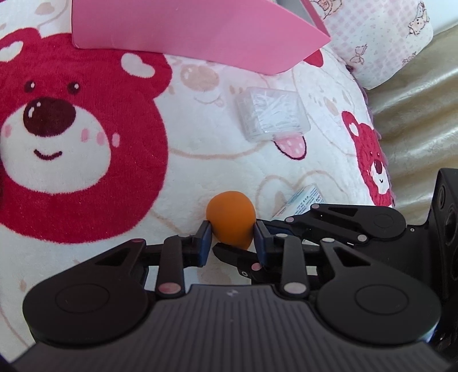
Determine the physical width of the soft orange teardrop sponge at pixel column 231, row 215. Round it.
Approx. 3 centimetres.
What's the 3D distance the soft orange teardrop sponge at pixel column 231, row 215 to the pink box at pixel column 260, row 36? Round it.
Approx. 19 centimetres.
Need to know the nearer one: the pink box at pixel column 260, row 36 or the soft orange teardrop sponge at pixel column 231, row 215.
The soft orange teardrop sponge.
